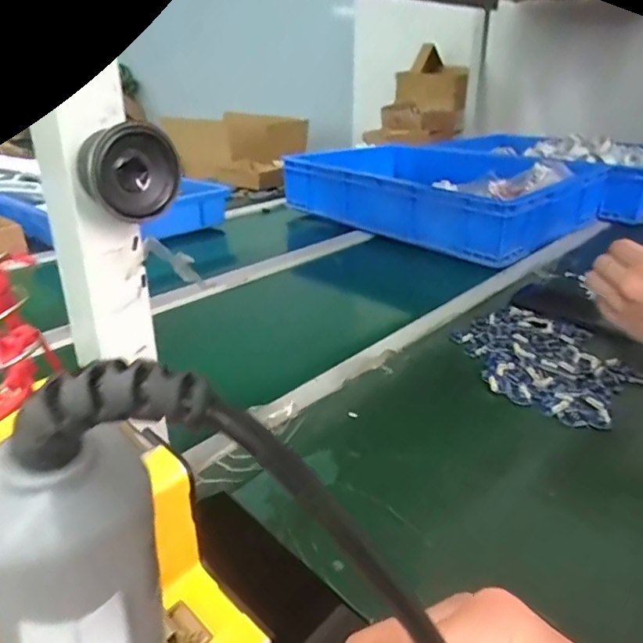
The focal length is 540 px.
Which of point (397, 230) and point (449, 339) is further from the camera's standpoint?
point (397, 230)

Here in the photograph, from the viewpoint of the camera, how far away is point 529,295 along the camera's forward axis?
0.78 m

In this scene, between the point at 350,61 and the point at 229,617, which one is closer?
the point at 229,617

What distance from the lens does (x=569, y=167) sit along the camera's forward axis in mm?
1068

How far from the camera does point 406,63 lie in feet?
7.99

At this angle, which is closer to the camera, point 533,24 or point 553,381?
point 553,381

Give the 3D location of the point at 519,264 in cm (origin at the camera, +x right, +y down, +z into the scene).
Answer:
(34.7, -10.1, 94.2)

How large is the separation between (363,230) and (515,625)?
3.261 feet

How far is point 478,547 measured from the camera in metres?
0.46

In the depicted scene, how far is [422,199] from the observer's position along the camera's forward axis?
0.98 metres

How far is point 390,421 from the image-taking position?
1.697 ft

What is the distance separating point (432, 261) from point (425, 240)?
0.186 feet

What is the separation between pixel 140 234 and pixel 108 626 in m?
0.28

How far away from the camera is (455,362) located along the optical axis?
2.028 ft

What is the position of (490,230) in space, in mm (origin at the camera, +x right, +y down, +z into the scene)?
(290, -156, 917)

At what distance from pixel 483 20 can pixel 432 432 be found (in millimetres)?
1780

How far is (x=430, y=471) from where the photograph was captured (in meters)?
0.48

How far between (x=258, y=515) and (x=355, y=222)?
812 mm

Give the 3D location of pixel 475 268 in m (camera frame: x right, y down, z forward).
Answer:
(0.281, -0.096, 0.976)

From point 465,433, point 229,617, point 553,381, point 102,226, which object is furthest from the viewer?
point 553,381

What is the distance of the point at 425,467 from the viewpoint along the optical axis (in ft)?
1.57

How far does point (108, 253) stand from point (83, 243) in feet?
0.06

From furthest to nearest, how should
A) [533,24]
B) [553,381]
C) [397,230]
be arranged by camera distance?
[533,24], [397,230], [553,381]
